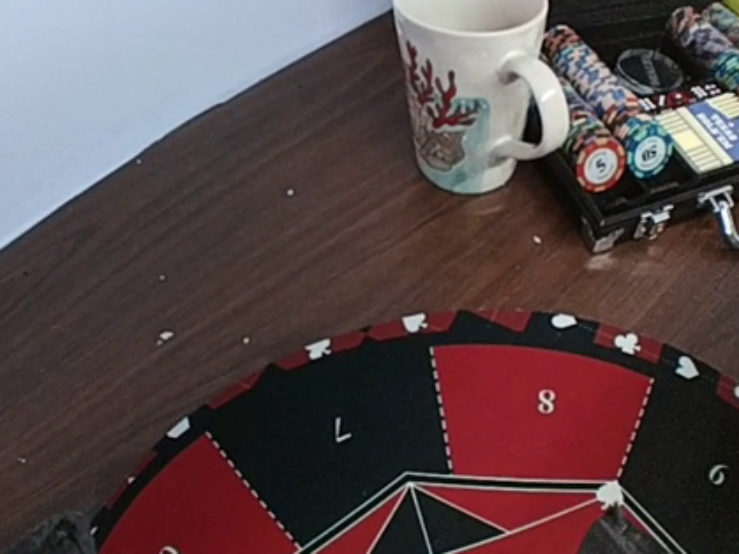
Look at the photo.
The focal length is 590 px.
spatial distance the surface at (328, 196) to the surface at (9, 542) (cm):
32
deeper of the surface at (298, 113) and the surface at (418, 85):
surface at (298, 113)
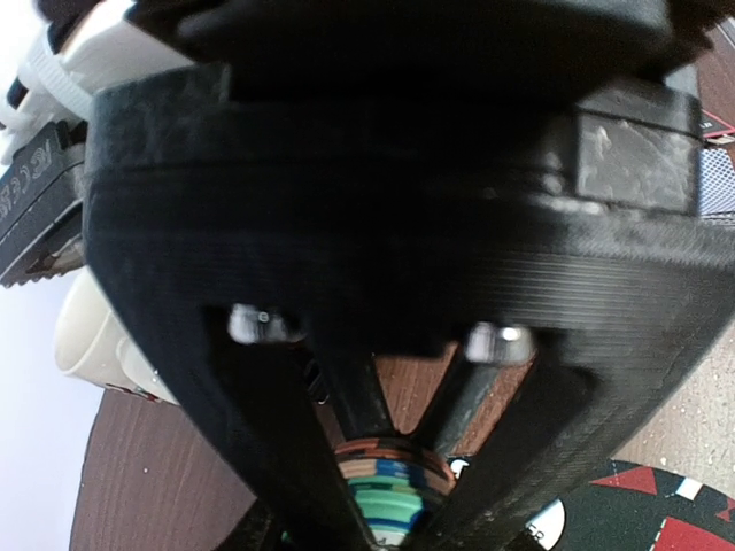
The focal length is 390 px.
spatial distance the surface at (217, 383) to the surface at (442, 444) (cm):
6
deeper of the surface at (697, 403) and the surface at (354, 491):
surface at (697, 403)
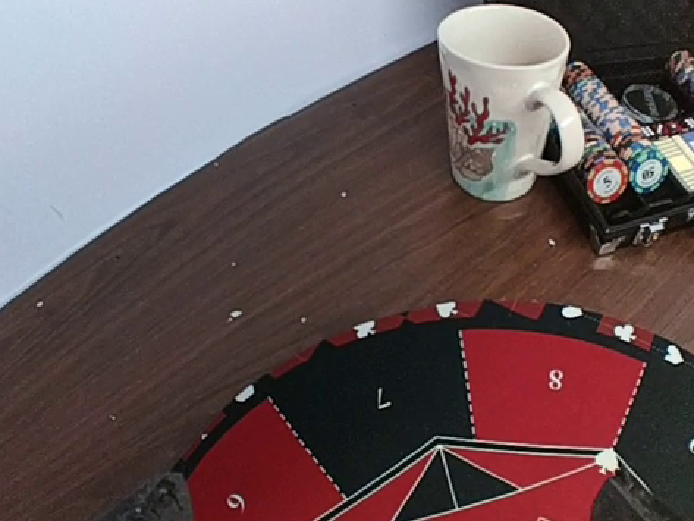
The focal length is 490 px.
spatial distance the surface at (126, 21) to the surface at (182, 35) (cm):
5
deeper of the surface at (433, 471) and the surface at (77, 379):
surface at (77, 379)
